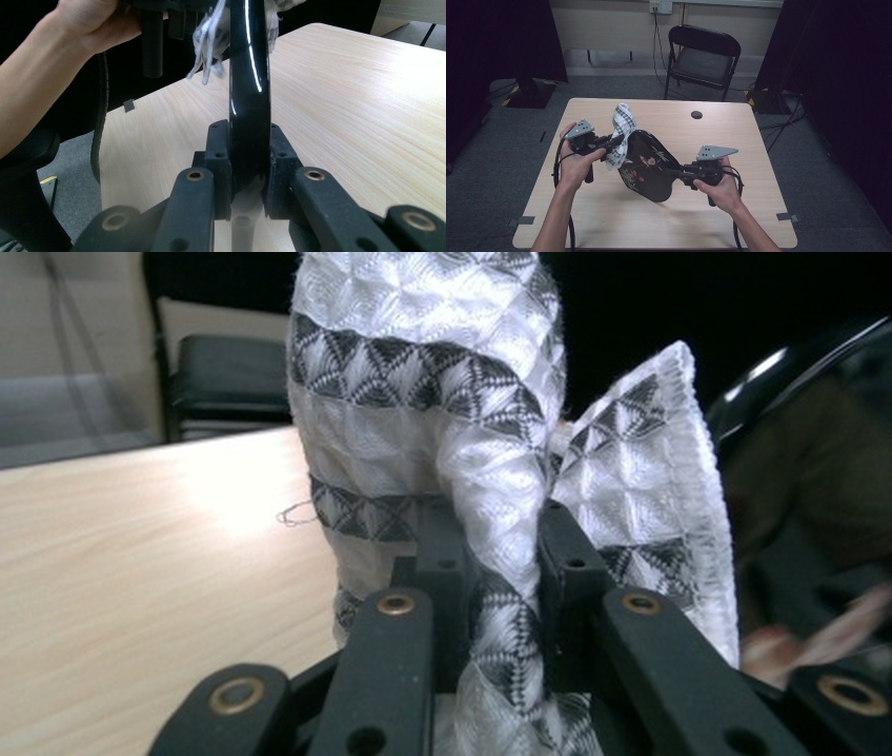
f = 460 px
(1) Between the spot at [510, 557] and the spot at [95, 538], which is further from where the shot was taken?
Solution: The spot at [95, 538]
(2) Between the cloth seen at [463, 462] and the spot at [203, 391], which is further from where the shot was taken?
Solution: The spot at [203, 391]
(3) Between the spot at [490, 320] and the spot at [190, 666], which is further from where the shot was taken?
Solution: The spot at [190, 666]
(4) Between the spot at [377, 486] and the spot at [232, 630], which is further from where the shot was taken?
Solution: The spot at [232, 630]
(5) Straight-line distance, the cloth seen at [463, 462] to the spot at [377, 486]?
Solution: 3 centimeters
